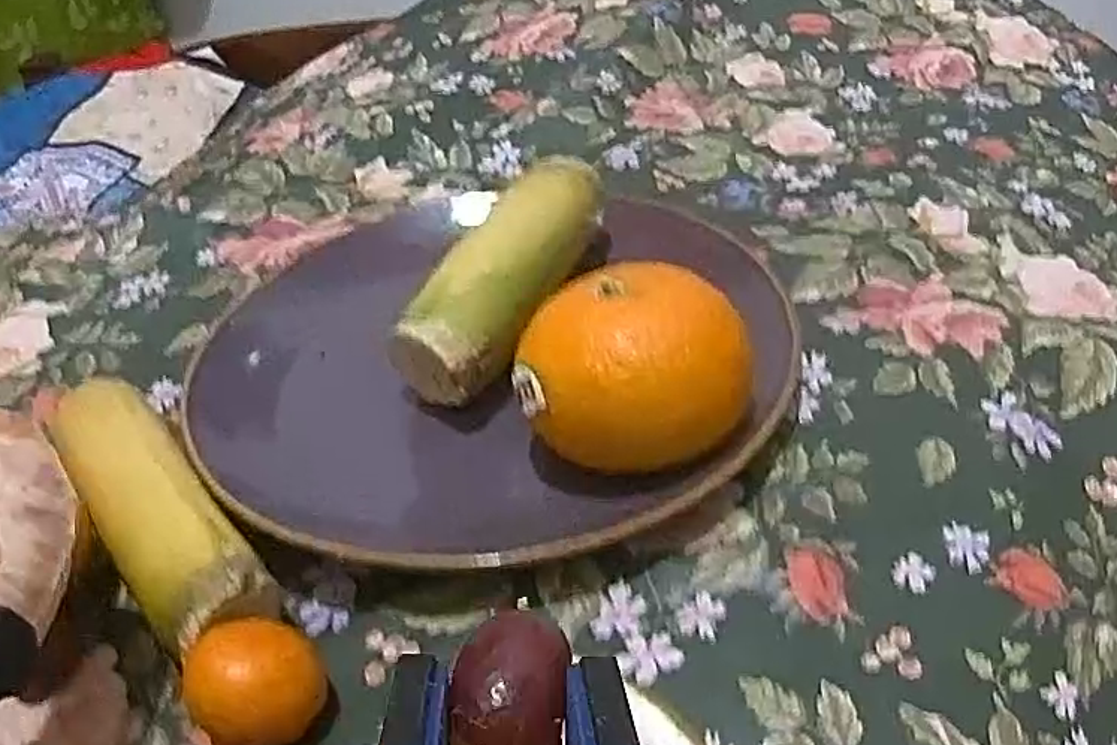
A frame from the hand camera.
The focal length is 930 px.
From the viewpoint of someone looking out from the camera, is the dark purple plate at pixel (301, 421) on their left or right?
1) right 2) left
2
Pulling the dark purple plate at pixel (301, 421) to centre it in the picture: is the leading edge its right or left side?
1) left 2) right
2
